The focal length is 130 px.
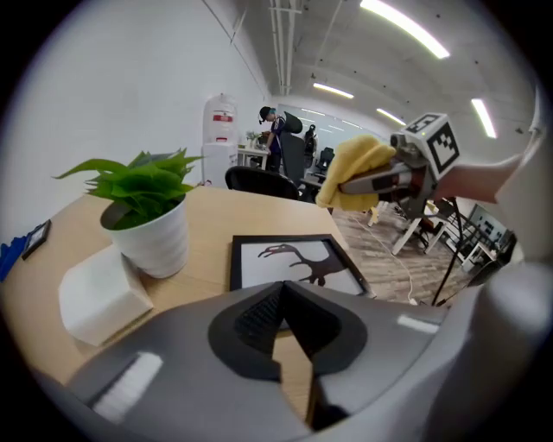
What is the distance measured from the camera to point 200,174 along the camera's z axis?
1186mm

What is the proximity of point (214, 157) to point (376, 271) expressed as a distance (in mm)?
2023

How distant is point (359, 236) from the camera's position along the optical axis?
165.8cm

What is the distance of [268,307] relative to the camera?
0.076 m

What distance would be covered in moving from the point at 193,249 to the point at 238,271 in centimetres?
9.0

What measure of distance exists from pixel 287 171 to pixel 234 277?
1009 mm

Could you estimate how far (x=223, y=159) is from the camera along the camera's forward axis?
1162 mm

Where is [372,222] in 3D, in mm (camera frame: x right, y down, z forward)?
(1646, 38, 1948)

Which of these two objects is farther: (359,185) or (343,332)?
(359,185)

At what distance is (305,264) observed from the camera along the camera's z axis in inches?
7.64

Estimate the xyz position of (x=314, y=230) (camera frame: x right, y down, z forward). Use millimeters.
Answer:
(84, 23, 287)

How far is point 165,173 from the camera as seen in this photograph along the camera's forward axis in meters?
0.091

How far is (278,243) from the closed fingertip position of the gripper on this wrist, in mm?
116

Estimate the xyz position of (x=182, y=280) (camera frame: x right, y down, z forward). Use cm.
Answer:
(-12.4, 7.9, 14.1)

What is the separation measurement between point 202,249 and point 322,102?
5.088 meters

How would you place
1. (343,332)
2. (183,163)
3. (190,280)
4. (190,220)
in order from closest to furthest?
(343,332) → (183,163) → (190,280) → (190,220)

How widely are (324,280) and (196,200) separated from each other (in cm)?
34.6

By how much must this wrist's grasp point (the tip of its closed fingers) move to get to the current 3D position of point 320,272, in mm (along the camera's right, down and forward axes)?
(57, 26, 74)

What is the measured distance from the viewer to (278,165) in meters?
1.901

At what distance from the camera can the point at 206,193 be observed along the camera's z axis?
35.7cm

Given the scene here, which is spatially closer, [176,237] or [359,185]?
[176,237]

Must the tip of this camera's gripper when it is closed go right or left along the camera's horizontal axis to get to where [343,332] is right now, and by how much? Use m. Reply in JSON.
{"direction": "right", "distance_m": 0.021}

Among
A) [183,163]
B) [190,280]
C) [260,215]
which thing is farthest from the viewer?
[260,215]

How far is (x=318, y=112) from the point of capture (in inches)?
132.97

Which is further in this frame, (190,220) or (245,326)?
(190,220)

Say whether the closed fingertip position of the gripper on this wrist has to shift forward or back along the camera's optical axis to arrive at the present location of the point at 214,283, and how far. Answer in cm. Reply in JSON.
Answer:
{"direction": "forward", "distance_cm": 4.0}

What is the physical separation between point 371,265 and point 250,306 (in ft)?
5.273
